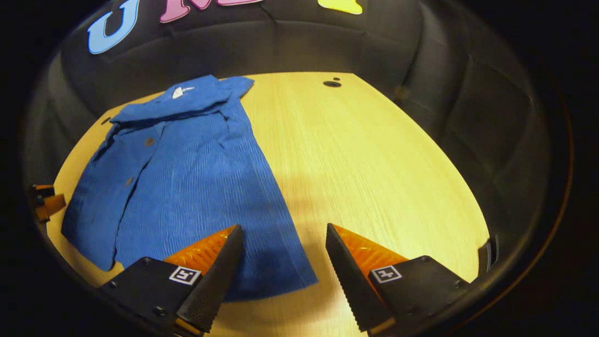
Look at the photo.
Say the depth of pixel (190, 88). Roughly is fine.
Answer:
0.42 m
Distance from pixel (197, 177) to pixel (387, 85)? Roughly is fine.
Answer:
0.77 m
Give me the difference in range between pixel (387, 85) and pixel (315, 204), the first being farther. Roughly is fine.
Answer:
0.42 m
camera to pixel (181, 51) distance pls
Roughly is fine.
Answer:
0.37 m
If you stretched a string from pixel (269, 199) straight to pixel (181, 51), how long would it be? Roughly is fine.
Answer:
0.64 m
